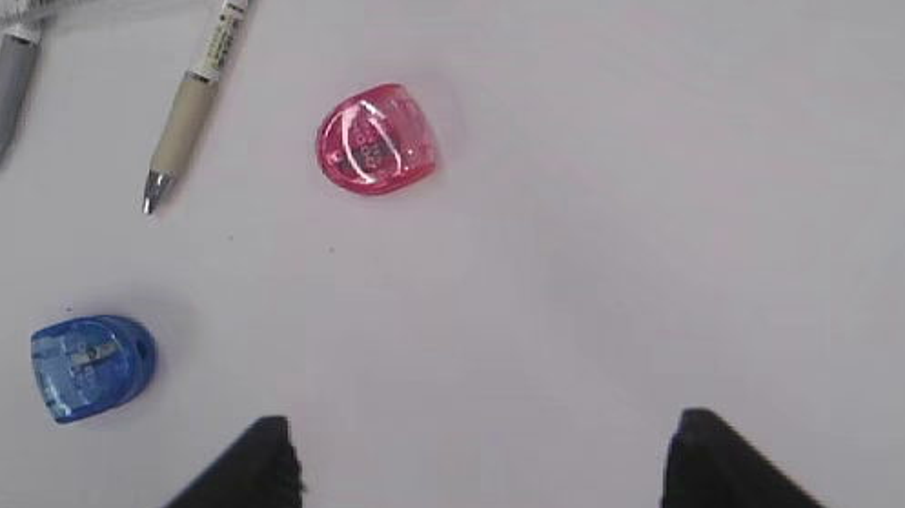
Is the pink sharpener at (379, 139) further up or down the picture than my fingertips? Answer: up
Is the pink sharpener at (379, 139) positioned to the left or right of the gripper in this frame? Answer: left
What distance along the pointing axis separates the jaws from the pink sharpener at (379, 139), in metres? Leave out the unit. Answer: 0.21
